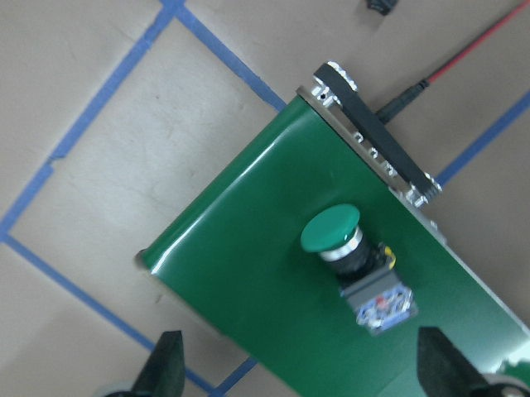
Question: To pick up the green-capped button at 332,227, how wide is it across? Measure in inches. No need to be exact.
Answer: 1 inch

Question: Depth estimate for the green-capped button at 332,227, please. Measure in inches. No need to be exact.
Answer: 9 inches

